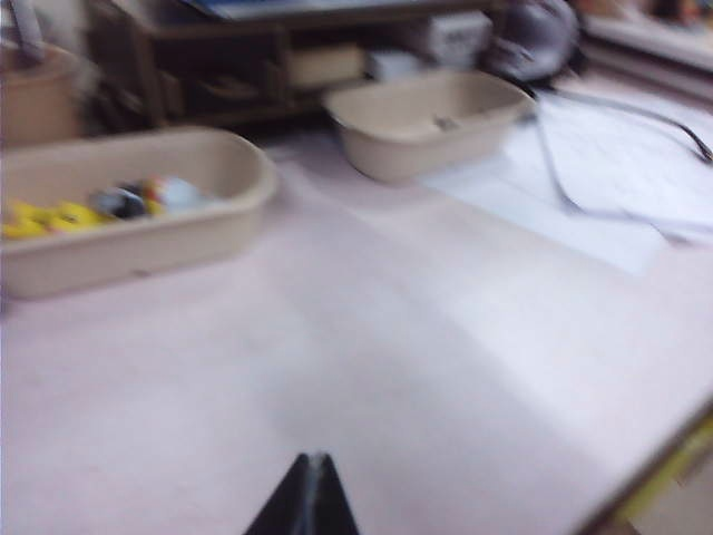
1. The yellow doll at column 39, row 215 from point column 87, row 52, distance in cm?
24.9 cm
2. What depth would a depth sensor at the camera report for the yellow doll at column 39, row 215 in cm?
31.1 cm
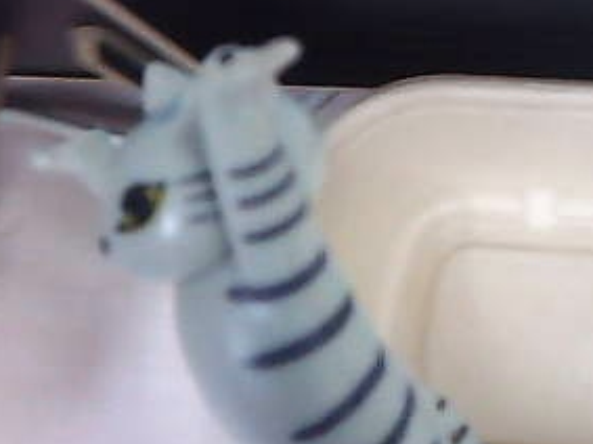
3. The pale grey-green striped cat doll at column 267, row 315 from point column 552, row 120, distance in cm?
13.3 cm
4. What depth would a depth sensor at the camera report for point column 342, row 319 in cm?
9.6 cm
